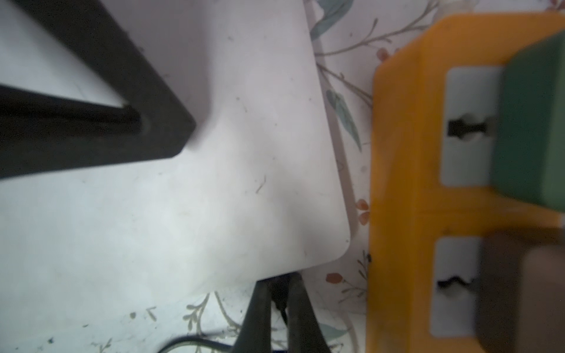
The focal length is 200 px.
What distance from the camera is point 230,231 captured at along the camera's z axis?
0.082 metres

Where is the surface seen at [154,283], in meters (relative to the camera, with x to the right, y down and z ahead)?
(-0.054, 0.044, 0.085)

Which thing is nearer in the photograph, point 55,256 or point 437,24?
point 437,24

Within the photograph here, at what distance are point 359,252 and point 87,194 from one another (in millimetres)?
121

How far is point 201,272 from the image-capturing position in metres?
0.084

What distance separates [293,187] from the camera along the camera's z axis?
8.0 cm

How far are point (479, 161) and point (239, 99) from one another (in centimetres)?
8.2

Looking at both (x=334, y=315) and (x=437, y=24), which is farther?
(x=334, y=315)

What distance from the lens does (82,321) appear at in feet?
0.284

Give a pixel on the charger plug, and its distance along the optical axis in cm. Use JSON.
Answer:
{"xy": [281, 297], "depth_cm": 9.6}

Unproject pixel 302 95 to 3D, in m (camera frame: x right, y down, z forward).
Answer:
(0.009, -0.028, 0.076)

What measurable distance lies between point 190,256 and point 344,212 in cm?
6.7

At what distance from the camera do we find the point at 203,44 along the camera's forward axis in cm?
7.3

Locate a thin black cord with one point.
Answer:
(189,339)

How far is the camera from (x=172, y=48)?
0.073 metres

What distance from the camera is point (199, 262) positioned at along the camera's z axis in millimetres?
84

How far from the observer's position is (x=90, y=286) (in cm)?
8.4

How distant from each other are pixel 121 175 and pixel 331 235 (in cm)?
8.8
